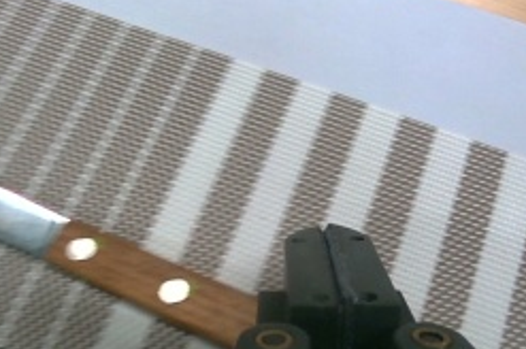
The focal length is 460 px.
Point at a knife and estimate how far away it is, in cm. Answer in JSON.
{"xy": [207, 307], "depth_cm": 11.4}
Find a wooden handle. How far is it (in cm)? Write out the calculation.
Location: (128, 273)
Opposite edges: (142, 306), (162, 260)
Size in the image = √((162 − 142)² + (306 − 260)²) = 50 px
Actual size ≈ 1.3 cm
Distance = focal length × actual size ÷ size in the image = 460 × 1.3 ÷ 50 = 12.0 cm
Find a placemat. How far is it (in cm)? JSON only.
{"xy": [167, 141], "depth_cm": 13.8}
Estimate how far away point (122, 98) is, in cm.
14.2
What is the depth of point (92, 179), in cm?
13.4
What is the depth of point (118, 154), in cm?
13.7
